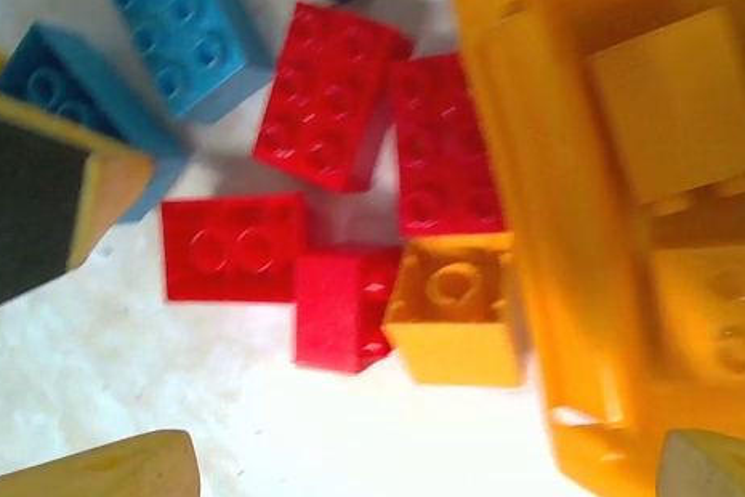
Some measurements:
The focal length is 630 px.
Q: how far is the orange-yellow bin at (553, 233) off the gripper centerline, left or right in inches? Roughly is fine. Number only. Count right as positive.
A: +1
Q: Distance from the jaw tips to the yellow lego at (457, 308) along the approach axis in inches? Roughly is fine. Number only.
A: 3
